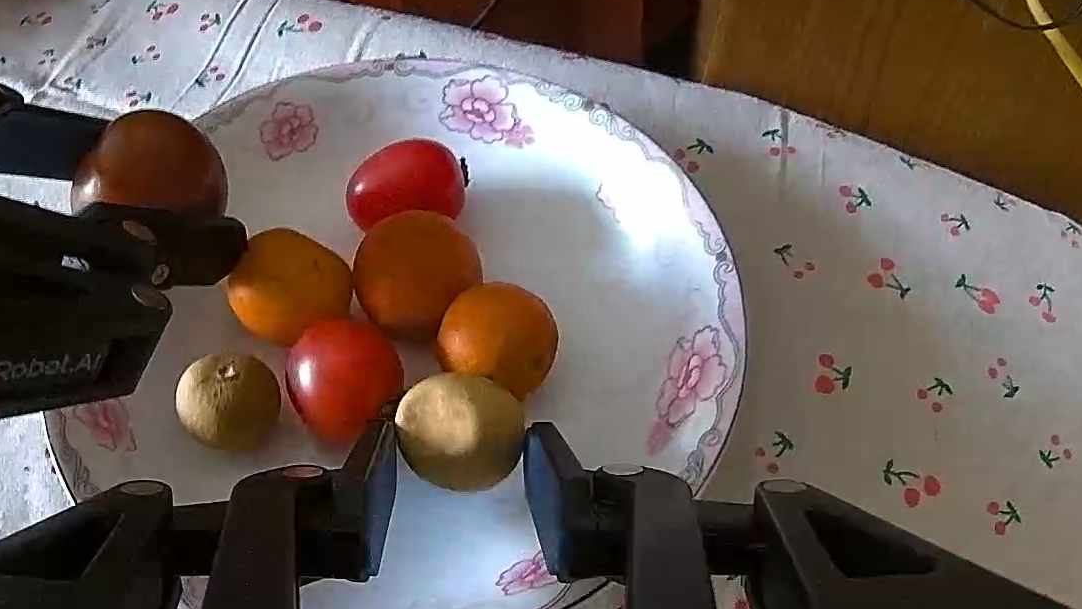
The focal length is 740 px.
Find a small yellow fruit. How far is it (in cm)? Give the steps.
Position in the image: (458, 427)
Edge pixels: (452, 490), (466, 375)
Apparent span = sqrt((466 - 452)^2 + (490 - 375)^2) = 116 px
Actual span ≈ 2.3 cm
Distance from the camera = focal length * actual span / apparent span = 740 * 2.3 / 116 = 14.7 cm
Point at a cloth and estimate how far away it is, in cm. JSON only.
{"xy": [941, 350], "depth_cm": 19.8}
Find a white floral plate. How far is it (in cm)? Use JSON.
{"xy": [580, 210], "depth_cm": 22.5}
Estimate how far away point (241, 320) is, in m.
0.190
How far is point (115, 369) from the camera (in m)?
0.114
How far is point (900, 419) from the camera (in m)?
0.187
